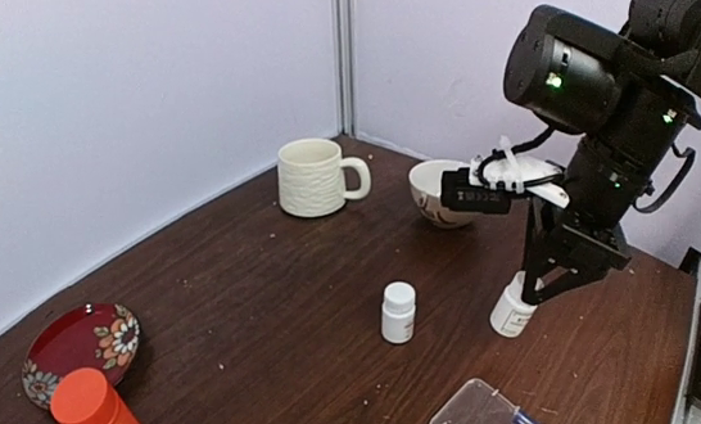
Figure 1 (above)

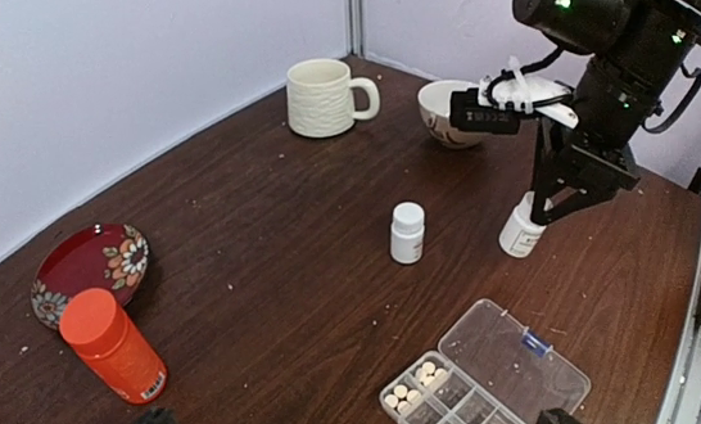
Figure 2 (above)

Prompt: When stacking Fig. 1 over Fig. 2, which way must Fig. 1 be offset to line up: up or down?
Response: up

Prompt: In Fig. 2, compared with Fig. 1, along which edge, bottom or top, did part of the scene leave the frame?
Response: top

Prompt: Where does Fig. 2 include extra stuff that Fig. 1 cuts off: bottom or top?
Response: bottom

